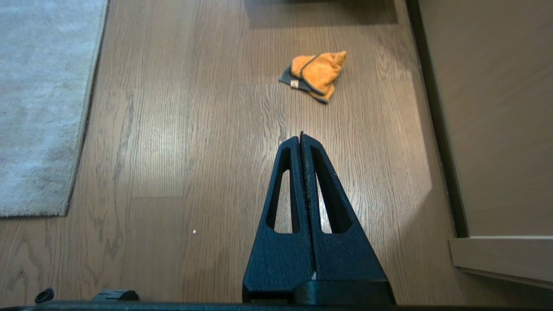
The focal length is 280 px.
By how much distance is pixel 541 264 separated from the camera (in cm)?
41.1

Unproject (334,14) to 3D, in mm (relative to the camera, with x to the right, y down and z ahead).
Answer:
(182, -428, 830)

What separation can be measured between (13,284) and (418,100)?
1086mm

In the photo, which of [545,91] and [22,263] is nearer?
[545,91]

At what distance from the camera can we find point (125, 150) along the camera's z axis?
71.0 cm

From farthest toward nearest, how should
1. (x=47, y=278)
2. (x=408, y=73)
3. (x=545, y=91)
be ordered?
(x=408, y=73) → (x=47, y=278) → (x=545, y=91)

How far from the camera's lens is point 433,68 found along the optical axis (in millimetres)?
700

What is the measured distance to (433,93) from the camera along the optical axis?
0.701 meters

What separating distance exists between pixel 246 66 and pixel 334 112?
275 mm

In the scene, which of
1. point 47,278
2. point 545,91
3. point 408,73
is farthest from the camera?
point 408,73

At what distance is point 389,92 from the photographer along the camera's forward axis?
748 mm

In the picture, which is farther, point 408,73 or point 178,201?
point 408,73

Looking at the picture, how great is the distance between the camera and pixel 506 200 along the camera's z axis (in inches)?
19.52

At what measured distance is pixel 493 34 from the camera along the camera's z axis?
0.509 m

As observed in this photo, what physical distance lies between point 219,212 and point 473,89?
62.2cm

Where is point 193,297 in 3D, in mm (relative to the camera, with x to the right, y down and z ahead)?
(-175, 307, 592)

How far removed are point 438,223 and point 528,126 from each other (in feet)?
0.953

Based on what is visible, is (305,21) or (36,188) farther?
(305,21)

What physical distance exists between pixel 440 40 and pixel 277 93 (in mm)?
426

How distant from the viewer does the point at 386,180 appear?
0.675 metres

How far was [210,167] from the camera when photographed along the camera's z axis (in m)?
0.692

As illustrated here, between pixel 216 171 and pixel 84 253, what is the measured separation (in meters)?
0.357

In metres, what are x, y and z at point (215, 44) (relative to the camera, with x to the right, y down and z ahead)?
(-0.172, -0.325, 0.800)
